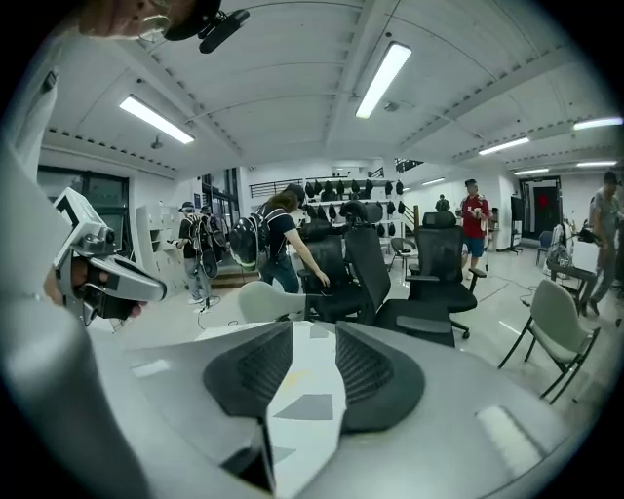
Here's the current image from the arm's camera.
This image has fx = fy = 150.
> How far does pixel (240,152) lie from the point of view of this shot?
2.71 meters
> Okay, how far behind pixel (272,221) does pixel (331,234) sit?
0.52 meters
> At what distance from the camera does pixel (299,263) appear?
1.71 meters
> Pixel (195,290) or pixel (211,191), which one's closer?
pixel (195,290)
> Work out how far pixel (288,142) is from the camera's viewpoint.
2.72 meters
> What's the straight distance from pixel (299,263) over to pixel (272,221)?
0.70 meters
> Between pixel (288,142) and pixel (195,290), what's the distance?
3.44 meters
